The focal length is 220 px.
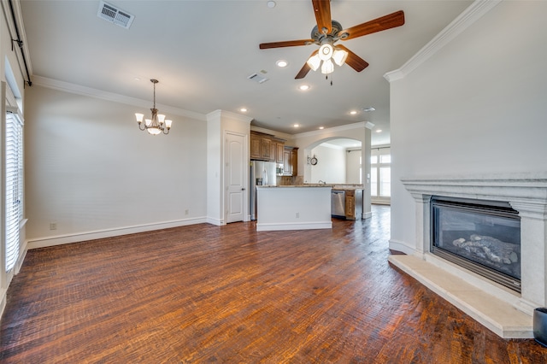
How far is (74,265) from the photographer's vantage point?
10.1 ft

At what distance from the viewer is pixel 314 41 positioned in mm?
2150

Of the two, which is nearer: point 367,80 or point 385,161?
point 367,80

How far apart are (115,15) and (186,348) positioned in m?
3.18

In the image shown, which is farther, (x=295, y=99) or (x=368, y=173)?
(x=368, y=173)

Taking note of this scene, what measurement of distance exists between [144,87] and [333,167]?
873cm

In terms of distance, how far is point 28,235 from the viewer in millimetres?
3707

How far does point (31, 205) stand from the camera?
3.72 meters

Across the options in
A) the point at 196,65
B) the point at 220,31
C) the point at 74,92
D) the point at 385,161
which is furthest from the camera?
the point at 385,161

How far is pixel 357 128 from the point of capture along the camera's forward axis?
676 centimetres

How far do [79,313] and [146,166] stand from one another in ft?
11.6

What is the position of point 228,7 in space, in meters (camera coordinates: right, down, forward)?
(-0.45, -1.73, 2.23)

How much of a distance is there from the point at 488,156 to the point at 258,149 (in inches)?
208

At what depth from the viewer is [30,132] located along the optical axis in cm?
369

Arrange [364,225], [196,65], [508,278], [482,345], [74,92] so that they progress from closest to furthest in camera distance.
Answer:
[482,345] → [508,278] → [196,65] → [74,92] → [364,225]

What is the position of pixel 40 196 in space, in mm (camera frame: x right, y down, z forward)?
(-3942, 253, 3797)

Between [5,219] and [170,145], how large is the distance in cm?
340

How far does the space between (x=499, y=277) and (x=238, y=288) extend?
2.55 meters

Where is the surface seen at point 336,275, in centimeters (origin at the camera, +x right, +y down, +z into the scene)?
(76, 114, 273)

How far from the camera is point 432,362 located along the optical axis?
1433 millimetres

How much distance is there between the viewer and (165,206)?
5.29 m

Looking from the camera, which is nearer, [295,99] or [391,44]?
[391,44]

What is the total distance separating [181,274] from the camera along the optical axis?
2.78 meters
